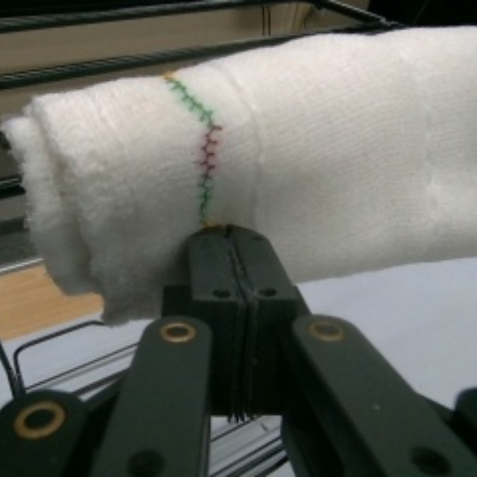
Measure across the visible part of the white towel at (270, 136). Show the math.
Physical span ≈ 5.9 cm
Endpoints: (254, 50), (298, 280)
Apparent span = √((298 − 254)² + (280 − 50)²) = 234 px
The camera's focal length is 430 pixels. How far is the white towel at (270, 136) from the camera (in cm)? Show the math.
Depth = focal length × physical span ÷ apparent span = 430 × 5.9 ÷ 234 = 10.8 cm
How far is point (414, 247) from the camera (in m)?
0.12
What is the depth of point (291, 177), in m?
0.10
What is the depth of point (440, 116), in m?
0.12
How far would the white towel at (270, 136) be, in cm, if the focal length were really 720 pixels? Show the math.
Depth = focal length × physical span ÷ apparent span = 720 × 5.9 ÷ 234 = 18.2 cm
